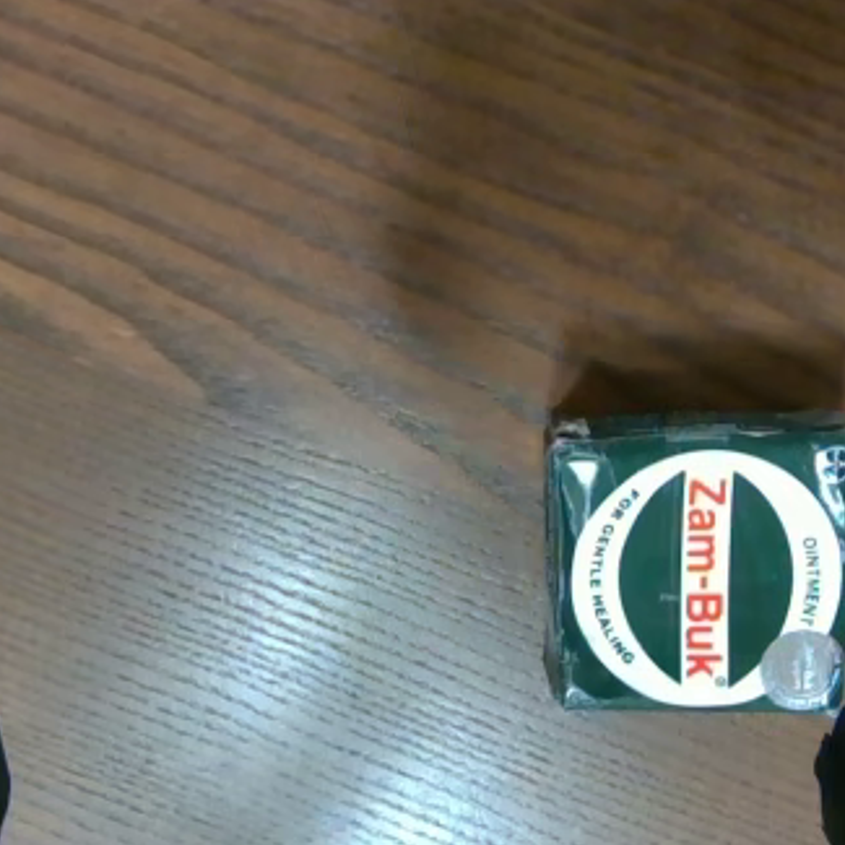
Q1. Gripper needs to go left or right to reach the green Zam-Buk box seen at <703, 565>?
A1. Right.

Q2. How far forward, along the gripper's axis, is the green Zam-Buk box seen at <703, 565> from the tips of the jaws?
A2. 0.076 meters.

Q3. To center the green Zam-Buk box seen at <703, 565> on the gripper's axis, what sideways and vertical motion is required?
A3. Right 0.062 meters, down 0.025 meters.

